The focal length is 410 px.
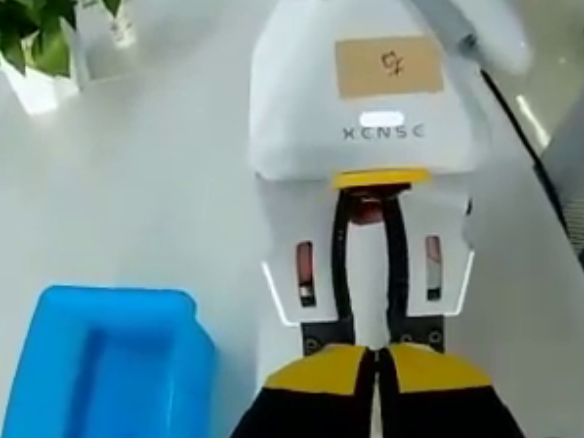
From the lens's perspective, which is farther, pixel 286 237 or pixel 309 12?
pixel 286 237

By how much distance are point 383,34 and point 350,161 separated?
3.2 centimetres

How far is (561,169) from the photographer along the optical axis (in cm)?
28.6

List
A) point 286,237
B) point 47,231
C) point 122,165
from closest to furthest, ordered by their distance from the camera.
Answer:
point 286,237 → point 47,231 → point 122,165

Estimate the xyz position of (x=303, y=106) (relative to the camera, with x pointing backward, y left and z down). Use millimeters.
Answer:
(-94, -2, -26)

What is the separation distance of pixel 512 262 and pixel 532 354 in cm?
7.0

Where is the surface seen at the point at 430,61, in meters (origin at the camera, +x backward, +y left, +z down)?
(-0.087, -0.032, -0.037)

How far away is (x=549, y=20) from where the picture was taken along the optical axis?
2055 mm

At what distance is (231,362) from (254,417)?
183 mm

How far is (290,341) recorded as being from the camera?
9.92 inches

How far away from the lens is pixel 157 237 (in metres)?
0.337

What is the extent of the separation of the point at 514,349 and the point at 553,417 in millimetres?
51

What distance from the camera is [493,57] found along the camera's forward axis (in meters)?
0.093

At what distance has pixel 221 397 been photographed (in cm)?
23.5

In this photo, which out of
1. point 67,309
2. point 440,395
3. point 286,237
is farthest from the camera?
point 67,309

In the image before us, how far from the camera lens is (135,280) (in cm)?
30.9

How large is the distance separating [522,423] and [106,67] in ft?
2.386

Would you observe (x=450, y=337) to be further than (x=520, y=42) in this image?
Yes

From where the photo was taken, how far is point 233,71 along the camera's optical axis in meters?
0.513

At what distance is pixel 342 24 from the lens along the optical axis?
92 millimetres

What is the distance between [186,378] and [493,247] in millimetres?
214

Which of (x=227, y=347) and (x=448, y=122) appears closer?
(x=448, y=122)

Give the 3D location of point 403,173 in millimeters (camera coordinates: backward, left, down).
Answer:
(-97, -27, -11)
